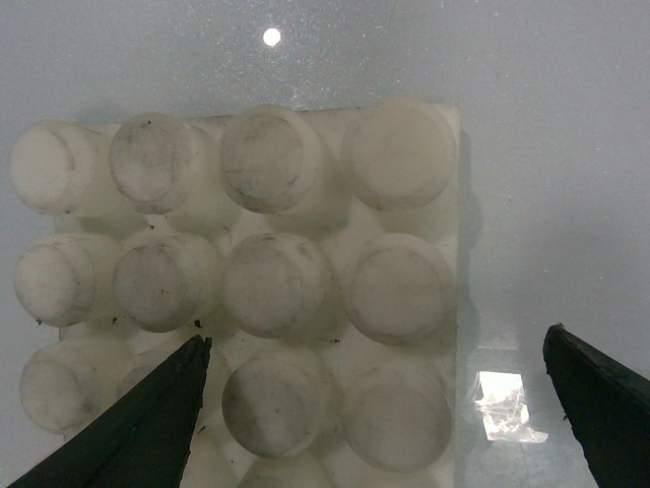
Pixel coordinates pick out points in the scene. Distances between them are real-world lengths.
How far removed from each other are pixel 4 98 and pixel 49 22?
0.114ft

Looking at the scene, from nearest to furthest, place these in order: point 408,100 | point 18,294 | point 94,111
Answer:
point 408,100
point 18,294
point 94,111

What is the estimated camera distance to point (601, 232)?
119 millimetres

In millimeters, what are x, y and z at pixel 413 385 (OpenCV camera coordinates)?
(20, 31, 92)

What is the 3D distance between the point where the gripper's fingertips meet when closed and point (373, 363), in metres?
0.011

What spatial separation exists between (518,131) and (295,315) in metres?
0.087

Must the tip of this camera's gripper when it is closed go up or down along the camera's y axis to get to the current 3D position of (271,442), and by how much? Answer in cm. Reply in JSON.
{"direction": "down", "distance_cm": 2.5}

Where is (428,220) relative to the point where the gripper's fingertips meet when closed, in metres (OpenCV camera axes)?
(0.019, -0.030, 0.006)

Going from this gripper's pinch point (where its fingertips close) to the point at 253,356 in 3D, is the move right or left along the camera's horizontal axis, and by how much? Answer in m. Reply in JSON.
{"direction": "left", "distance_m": 0.026}

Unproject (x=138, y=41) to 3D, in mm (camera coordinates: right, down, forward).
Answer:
(-68, -75, 146)

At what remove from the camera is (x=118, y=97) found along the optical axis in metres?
0.149

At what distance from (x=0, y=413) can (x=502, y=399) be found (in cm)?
18.3

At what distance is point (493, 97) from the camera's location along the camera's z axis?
123 mm

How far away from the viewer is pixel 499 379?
4.97 inches

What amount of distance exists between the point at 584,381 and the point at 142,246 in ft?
0.357

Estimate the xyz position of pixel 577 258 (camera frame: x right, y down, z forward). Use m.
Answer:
(0.076, 0.003, 0.120)

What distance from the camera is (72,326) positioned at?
126 millimetres

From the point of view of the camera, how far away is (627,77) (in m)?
0.115

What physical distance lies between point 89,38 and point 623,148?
0.185 m

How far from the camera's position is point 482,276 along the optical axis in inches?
4.96

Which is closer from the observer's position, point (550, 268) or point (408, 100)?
point (408, 100)

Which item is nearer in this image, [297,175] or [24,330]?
[297,175]

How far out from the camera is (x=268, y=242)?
9.9 cm

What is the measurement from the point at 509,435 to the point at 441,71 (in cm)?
11.6

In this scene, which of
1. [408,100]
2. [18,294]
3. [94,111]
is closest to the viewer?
[408,100]

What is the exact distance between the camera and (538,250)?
0.402 ft
